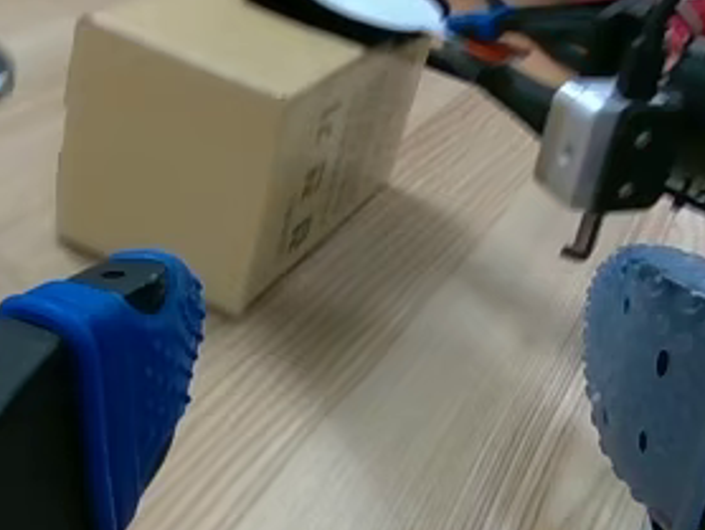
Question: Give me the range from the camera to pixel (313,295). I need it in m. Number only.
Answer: 0.447

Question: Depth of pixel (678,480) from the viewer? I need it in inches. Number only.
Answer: 4.7

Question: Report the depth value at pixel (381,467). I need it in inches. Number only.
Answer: 14.4

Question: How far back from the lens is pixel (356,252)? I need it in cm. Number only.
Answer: 48.7

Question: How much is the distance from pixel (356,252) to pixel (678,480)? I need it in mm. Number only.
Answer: 371

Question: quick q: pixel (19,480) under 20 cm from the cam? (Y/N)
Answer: Y

